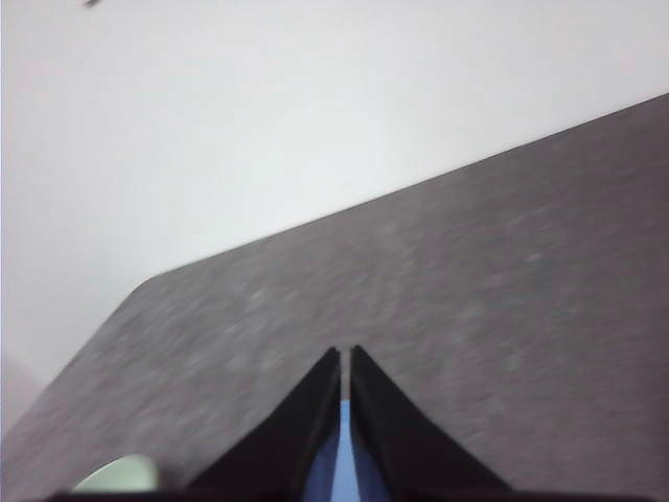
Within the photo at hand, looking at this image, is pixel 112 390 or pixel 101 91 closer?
pixel 112 390

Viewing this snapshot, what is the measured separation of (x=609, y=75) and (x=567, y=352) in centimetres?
43.5

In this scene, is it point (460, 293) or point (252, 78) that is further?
point (252, 78)

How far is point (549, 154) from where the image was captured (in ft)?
2.114

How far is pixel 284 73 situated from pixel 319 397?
69.7 cm

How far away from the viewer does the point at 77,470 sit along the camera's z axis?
22.65 inches

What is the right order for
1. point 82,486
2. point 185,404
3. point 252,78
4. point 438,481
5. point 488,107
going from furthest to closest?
point 252,78, point 488,107, point 185,404, point 82,486, point 438,481

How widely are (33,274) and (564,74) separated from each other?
1164 mm

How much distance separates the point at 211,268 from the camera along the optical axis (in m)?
0.912

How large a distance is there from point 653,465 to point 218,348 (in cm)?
51.1

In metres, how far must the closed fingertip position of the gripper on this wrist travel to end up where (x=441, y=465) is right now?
0.054

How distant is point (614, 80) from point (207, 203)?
68.3cm

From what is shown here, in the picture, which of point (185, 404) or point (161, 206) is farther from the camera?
point (161, 206)

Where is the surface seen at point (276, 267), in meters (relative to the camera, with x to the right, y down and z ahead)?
(-0.109, 0.029, 0.775)

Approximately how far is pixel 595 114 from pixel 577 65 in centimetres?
7.5

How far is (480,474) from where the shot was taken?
69 millimetres

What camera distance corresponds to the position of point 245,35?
2.286 feet

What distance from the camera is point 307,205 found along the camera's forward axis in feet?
2.773

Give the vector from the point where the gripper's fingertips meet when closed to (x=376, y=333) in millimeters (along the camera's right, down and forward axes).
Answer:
(36, 62, 391)

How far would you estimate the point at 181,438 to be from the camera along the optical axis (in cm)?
52.9

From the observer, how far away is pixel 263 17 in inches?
26.66

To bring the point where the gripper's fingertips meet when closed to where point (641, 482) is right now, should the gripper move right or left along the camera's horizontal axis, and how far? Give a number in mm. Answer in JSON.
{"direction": "right", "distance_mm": 178}

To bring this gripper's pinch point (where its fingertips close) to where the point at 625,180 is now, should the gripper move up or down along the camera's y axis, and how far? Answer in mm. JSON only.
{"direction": "up", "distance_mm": 106}

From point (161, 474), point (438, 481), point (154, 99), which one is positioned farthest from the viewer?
point (154, 99)

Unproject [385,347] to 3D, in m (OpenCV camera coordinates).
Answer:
(0.044, 0.102, 0.489)

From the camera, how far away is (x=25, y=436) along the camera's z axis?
714mm

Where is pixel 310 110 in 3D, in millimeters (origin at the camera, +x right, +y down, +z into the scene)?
(-50, -219, 742)
